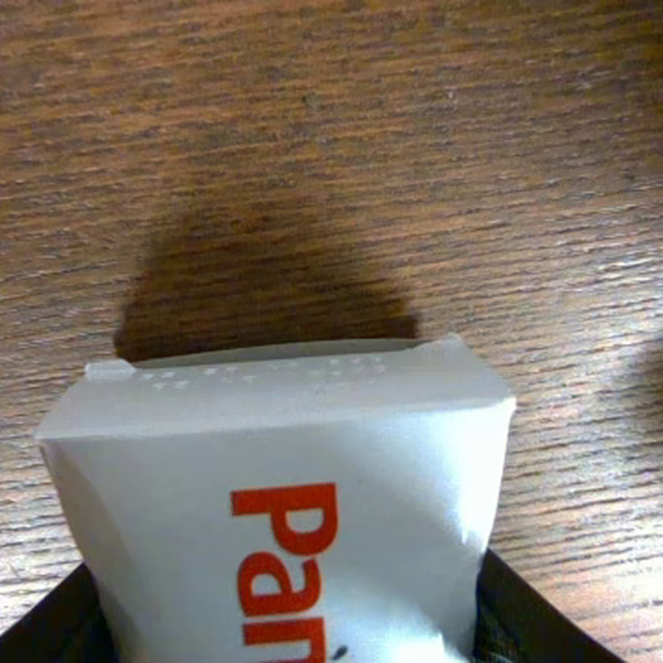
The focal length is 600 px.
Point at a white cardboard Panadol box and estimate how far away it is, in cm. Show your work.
Position in the image: (279, 472)
Edges: (67, 518), (496, 495)
Span in pixels = sqrt((496 - 67)^2 + (518 - 495)^2) = 430 px
Actual span: about 4.9 cm
Depth = focal length * actual span / span in pixels = 600 * 4.9 / 430 = 6.8 cm
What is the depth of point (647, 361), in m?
0.089
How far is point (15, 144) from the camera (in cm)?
7.6
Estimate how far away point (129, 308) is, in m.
0.084
